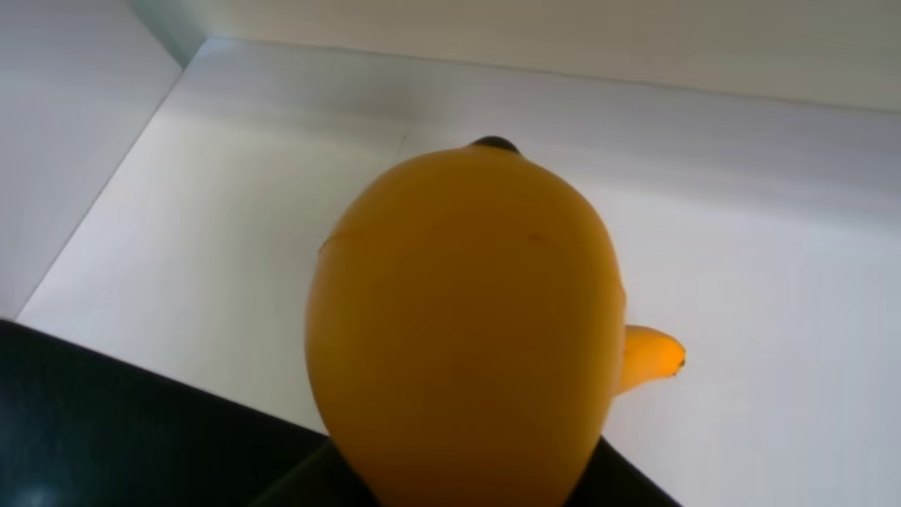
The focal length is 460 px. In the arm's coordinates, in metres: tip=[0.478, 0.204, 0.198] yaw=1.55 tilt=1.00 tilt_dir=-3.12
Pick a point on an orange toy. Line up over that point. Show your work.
Orange toy: pixel (465, 338)
Spot straight below the gripper: (441, 423)
Offset right in the picture ≈ 0.007 m
Offset up in the picture ≈ 0.006 m
Picture right, in the arm's axes = (cos(yaw), sin(yaw)) = (cos(1.55), sin(1.55)) = (0.021, 1.000)
Picture up, in the arm's axes = (-sin(yaw), cos(yaw)) = (-1.000, 0.021)
Move = offset right × picture right + offset up × picture up = 0.007 × (0.021, 1.000) + 0.006 × (-1.000, 0.021) = (-0.006, 0.007) m
New position = tip + move = (0.478, 0.204) + (-0.006, 0.007) = (0.472, 0.211) m
Length of the move = √((-0.006)² + 0.007²) = 0.009 m
Lined up to begin with (within 0.02 m)? 0.009 < 0.02, so yes
